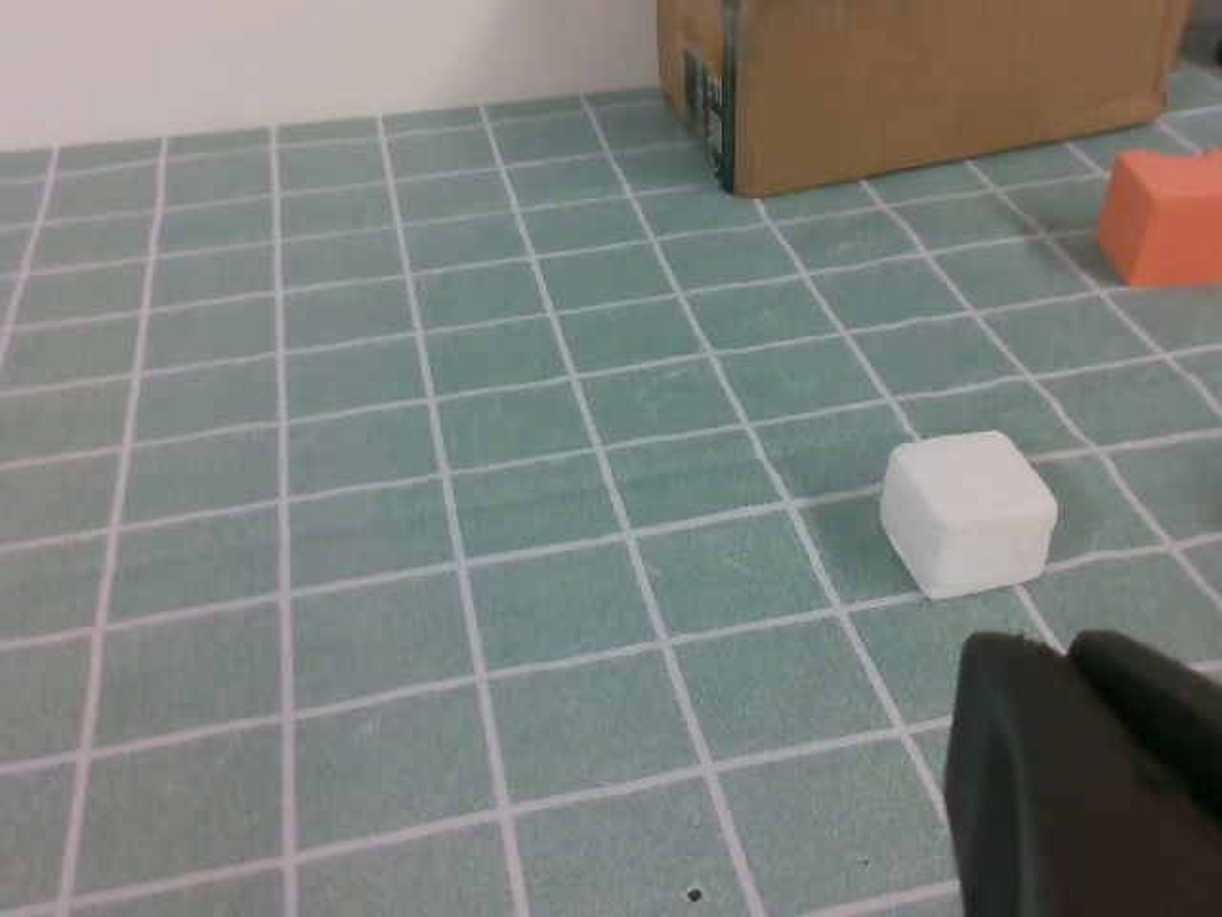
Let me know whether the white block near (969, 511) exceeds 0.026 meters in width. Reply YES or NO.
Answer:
YES.
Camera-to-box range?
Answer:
0.465 meters.
